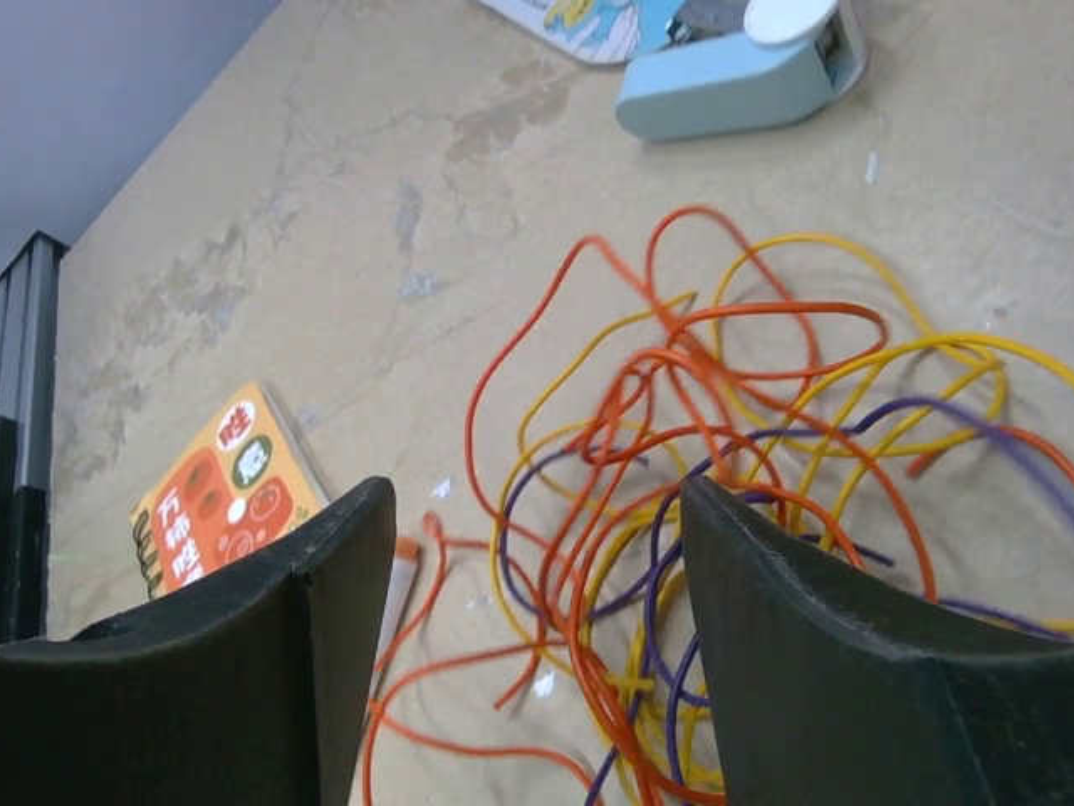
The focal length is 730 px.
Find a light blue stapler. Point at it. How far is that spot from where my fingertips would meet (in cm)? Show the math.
Where the fingertips would meet: at (535, 489), depth ≈ 15.0 cm
Light blue stapler: at (759, 59), depth ≈ 19.0 cm
Ahead = object depth − fingertip depth = 19.0 − 15.0 = 4.0 cm
Right of the fingertips ≈ 5.8 cm
Down from the fingertips ≈ -10.8 cm
Straight-line distance = √(ahead² + right² + down²) = √(4.0² + 5.8² + (-10.8)²) = 12.9 cm
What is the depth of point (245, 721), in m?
0.075
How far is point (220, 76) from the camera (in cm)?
49.0
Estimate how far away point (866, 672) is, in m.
0.064
